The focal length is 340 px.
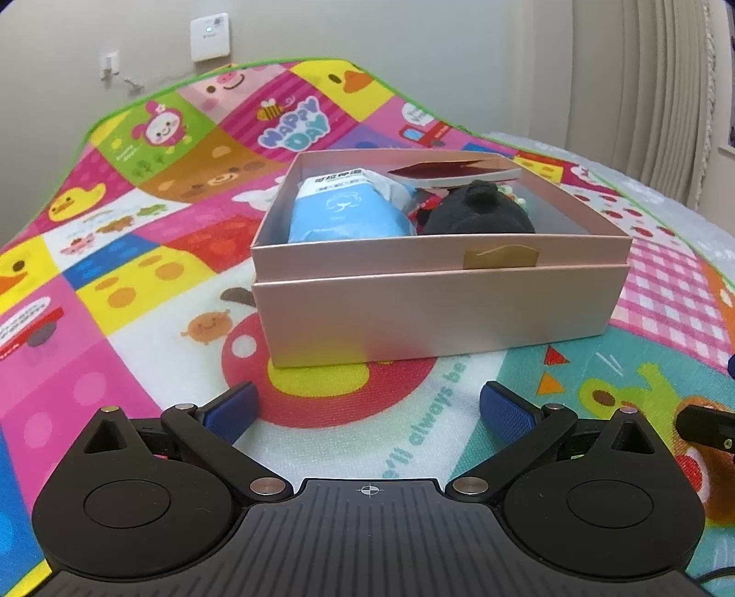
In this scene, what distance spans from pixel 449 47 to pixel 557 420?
51.71 inches

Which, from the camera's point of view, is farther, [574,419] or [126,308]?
[126,308]

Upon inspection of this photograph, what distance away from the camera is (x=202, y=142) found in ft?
1.72

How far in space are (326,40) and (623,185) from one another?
0.98 m

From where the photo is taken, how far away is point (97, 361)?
0.15m

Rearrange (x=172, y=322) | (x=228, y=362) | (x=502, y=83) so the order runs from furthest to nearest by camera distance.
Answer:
(x=502, y=83) > (x=172, y=322) > (x=228, y=362)

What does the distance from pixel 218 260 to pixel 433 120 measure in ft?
1.92

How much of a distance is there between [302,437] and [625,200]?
55.8 cm

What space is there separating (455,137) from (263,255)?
62.3 cm

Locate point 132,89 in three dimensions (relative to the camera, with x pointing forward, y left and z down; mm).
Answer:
(798, 817, -732)

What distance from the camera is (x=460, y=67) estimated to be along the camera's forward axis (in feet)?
3.31

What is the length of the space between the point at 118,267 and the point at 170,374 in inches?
6.42

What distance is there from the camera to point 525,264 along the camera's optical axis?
0.14 metres

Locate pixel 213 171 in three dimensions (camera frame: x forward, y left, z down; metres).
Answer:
(0.500, 0.258, -0.216)

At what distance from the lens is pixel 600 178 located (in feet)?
1.62

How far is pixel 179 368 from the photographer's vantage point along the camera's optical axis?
157 mm

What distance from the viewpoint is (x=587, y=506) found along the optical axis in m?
0.05

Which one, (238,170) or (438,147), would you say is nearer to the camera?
(238,170)

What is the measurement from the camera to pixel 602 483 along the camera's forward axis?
0.05 meters

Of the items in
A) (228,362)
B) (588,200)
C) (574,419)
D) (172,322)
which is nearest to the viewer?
(574,419)

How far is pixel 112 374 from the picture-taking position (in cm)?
14.5

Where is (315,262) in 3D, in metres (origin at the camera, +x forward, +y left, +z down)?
(0.136, 0.021, -0.015)

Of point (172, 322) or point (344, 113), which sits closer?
point (172, 322)
